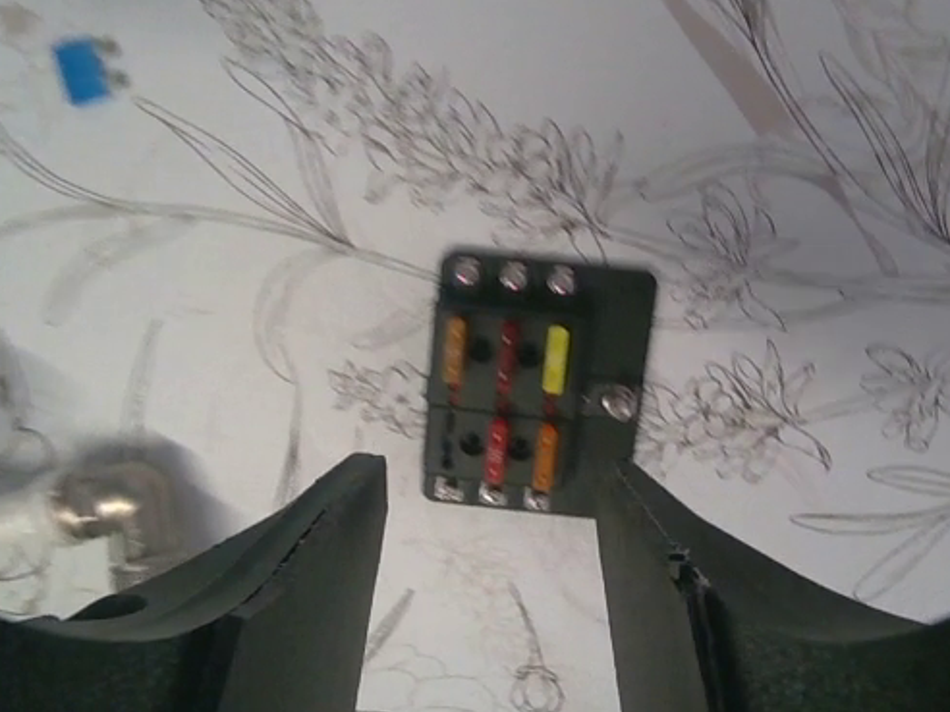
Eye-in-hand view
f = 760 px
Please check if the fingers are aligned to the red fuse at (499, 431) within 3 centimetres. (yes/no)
no
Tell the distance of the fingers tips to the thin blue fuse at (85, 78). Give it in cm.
19.8
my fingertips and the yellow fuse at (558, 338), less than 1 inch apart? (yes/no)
no
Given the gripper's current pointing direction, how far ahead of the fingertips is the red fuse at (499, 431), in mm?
55
